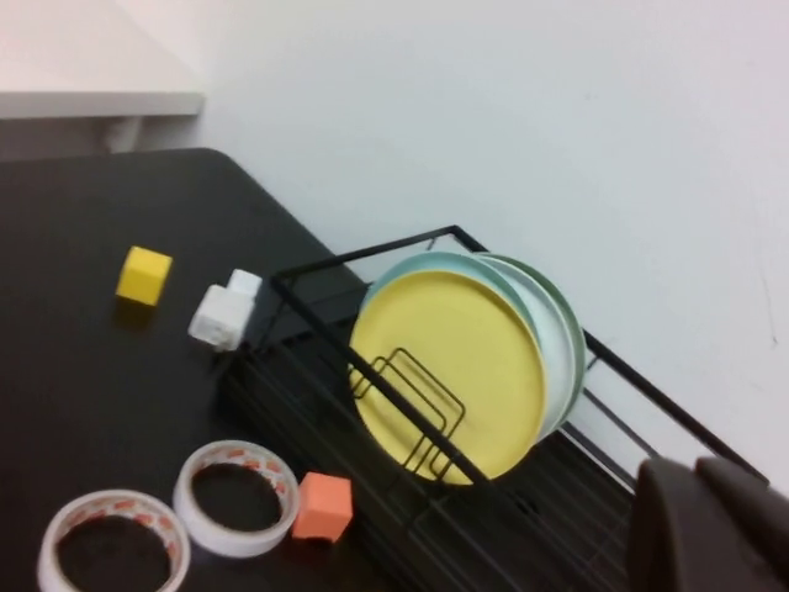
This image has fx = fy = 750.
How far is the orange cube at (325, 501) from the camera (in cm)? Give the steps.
Actual span ≈ 4.6 cm
Edges: (319, 537), (330, 476)
Span in the image = sqrt((330 - 319)^2 + (537 - 476)^2) = 62 px
Distance from the camera = focal length * actual span / span in the image = 750 * 4.6 / 62 = 55.6 cm
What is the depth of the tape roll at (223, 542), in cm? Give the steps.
Actual span ≈ 8.9 cm
Edges: (181, 471), (290, 525)
Span in the image = sqrt((290 - 181)^2 + (525 - 471)^2) = 122 px
Distance from the camera = focal length * actual span / span in the image = 750 * 8.9 / 122 = 54.7 cm
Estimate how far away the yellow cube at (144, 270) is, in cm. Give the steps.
Actual span ≈ 4.7 cm
Edges: (135, 300), (151, 252)
Span in the image = sqrt((151 - 135)^2 + (300 - 252)^2) = 51 px
Distance from the camera = focal length * actual span / span in the image = 750 * 4.7 / 51 = 69.1 cm
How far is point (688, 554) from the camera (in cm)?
8.6
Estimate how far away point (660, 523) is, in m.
0.100
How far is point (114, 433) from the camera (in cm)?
57.8
